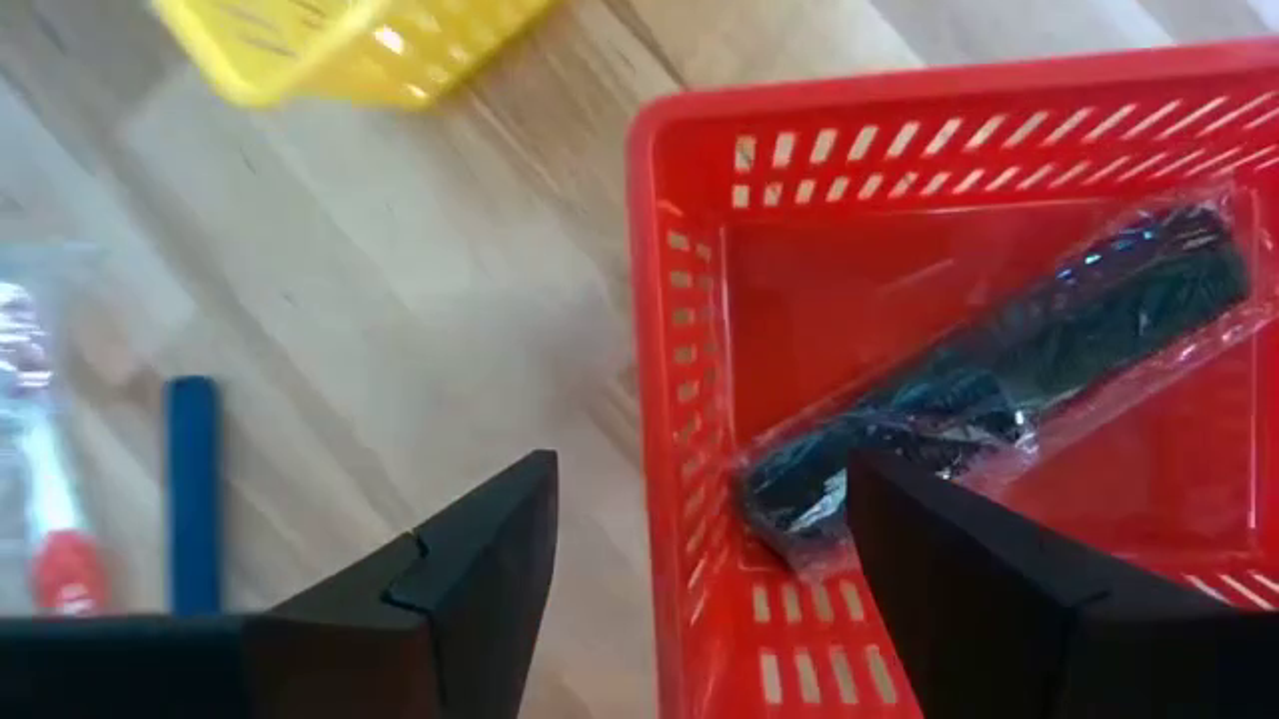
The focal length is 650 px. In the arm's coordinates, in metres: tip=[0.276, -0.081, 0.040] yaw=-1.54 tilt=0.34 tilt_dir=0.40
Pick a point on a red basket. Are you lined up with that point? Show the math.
Red basket: pixel (902, 300)
Spot straight below the gripper: (719, 441)
Gap right in the image ≈ 0.043 m
Gap up in the image ≈ 0.031 m
Image right, in the arm's axes = (cos(yaw), sin(yaw)) = (cos(-1.54), sin(-1.54)) = (0.031, -1.000)
Image up, in the arm's axes = (-sin(yaw), cos(yaw)) = (1.000, 0.031)
Move = gap right × image right + gap up × image up = 0.043 × (0.031, -1.000) + 0.031 × (1.000, 0.031) = (0.032, -0.042) m
New position = tip + move = (0.276, -0.081) + (0.032, -0.042) = (0.308, -0.123) m
Length of the move = √(0.032² + (-0.042)²) = 0.053 m
Lined up (within 0.02 m)? 0.053 ≥ 0.02, so no
